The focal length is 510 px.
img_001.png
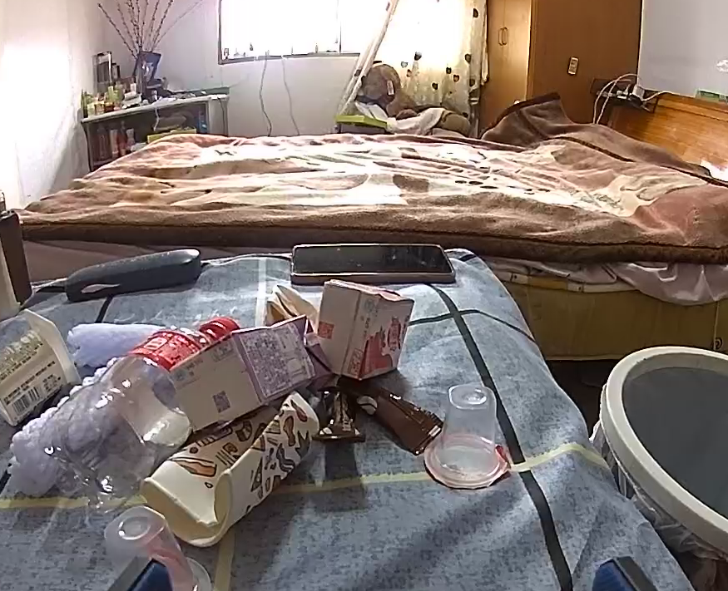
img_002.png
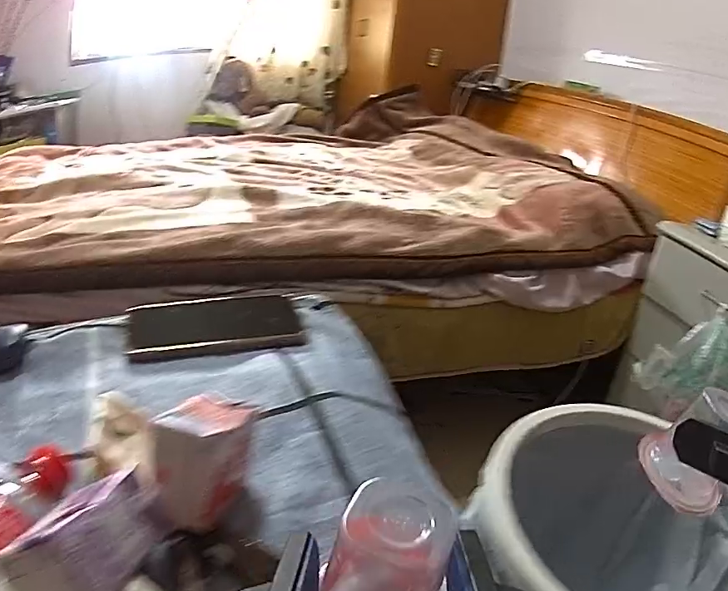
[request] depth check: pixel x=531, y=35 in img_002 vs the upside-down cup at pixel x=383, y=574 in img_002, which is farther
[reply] pixel x=531, y=35 in img_002
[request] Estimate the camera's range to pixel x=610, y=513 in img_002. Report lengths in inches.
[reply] about 14.8 inches
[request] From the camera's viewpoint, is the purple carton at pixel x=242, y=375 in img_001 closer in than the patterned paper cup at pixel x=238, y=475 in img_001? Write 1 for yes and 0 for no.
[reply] 0
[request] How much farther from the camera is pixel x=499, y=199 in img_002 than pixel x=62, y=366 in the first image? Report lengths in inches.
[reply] 37.0 inches
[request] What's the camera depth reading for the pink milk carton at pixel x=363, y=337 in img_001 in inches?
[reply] about 11.3 inches
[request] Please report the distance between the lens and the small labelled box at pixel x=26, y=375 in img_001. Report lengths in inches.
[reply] about 11.2 inches
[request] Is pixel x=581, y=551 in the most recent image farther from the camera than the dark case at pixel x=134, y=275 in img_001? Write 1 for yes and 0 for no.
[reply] 0
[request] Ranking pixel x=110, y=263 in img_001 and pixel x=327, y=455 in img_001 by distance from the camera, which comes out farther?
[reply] pixel x=110, y=263 in img_001
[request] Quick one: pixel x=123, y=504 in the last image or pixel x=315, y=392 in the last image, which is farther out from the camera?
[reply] pixel x=315, y=392 in the last image
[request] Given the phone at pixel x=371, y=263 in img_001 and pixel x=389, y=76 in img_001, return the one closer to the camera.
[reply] the phone at pixel x=371, y=263 in img_001
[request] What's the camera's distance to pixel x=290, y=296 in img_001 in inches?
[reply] about 14.4 inches
